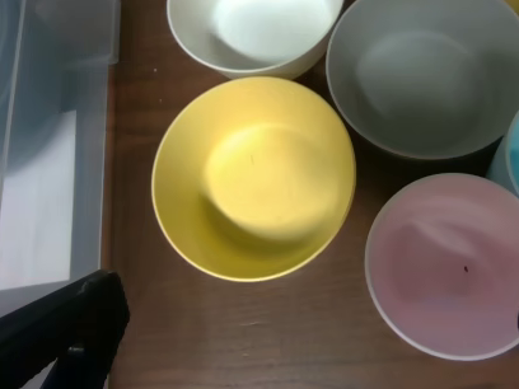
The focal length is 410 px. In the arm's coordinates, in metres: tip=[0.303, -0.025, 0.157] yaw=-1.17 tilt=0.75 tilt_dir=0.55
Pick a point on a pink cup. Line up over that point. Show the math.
Pink cup: at (457, 249)
Spot straight below the gripper: (353, 297)
Gap right in the picture ≈ 0.063 m
Gap up in the picture ≈ 0.028 m
Picture right, in the arm's axes = (cos(yaw), sin(yaw)) = (cos(-1.17), sin(-1.17)) = (0.390, -0.921)
Picture up, in the arm's axes = (-sin(yaw), cos(yaw)) = (0.921, 0.390)
Move = gap right × picture right + gap up × picture up = 0.063 × (0.390, -0.921) + 0.028 × (0.921, 0.390) = (0.050, -0.047) m
Target = tip + move = (0.303, -0.025) + (0.050, -0.047) = (0.353, -0.072) m
Distance to move = √(0.050² + (-0.047)²) = 0.069 m
Lined up already (within 0.02 m)? 0.069 ≥ 0.02, so no
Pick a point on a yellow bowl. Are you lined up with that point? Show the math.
Yellow bowl: at (253, 174)
Spot straight below the gripper: (353, 297)
Gap right in the picture ≈ -0.066 m
Gap up in the picture ≈ 0.078 m
Picture right, in the arm's axes = (cos(yaw), sin(yaw)) = (cos(-1.17), sin(-1.17)) = (0.390, -0.921)
Picture up, in the arm's axes = (-sin(yaw), cos(yaw)) = (0.921, 0.390)
Move = gap right × picture right + gap up × picture up = -0.066 × (0.390, -0.921) + 0.078 × (0.921, 0.390) = (0.046, 0.091) m
Target = tip + move = (0.303, -0.025) + (0.046, 0.091) = (0.349, 0.066) m
Distance to move = √(0.046² + 0.091²) = 0.102 m
Lined up (within 0.02 m)? 0.102 ≥ 0.02, so no
